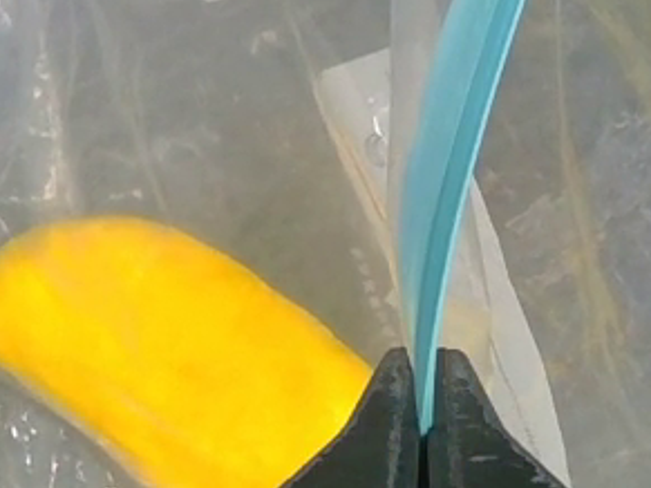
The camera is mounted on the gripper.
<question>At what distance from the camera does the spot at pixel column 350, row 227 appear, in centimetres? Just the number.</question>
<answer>30.1</answer>
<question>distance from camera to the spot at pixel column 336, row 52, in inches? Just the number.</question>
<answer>12.5</answer>
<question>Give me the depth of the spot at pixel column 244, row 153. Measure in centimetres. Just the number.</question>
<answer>31.2</answer>
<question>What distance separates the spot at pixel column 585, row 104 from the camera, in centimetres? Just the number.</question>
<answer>35.6</answer>
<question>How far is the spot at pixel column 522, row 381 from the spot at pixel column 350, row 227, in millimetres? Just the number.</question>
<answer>84</answer>
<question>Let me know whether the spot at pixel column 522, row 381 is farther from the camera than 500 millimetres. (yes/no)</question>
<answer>no</answer>
